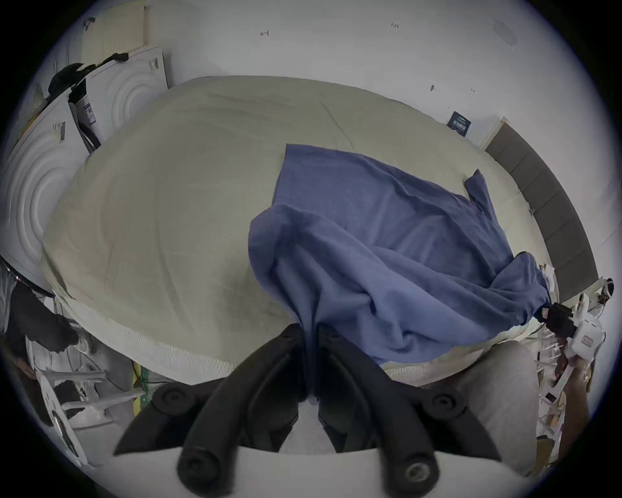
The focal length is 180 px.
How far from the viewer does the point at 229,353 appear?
150 mm

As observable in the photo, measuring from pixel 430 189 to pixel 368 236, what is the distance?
20.2 centimetres

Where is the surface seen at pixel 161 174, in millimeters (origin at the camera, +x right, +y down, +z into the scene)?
(-262, -131, 232)

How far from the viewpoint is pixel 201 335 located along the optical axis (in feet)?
0.494

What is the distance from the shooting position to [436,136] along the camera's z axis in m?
0.541

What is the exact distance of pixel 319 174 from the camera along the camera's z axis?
27.1 centimetres

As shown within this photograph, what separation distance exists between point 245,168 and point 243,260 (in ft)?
0.514

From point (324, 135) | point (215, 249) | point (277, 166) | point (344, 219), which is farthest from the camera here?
point (324, 135)

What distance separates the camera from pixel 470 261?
0.777 ft

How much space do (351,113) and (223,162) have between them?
0.415 m

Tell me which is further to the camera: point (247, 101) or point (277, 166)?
point (247, 101)

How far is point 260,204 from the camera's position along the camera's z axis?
0.230 meters

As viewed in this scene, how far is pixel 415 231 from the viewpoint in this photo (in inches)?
9.62

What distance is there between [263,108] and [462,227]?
1.756 feet

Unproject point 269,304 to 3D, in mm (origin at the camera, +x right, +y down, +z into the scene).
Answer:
(-43, 55, 178)

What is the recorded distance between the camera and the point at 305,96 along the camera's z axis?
0.471 metres

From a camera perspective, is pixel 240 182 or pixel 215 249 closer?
pixel 215 249

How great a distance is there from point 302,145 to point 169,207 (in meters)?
0.246

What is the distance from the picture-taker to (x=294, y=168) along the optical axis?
268mm

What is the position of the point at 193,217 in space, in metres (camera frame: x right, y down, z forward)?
(-0.155, -0.042, 0.206)

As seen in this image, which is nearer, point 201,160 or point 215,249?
point 215,249

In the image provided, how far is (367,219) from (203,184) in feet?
0.802

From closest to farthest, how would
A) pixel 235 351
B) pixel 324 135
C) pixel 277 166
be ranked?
1. pixel 235 351
2. pixel 277 166
3. pixel 324 135
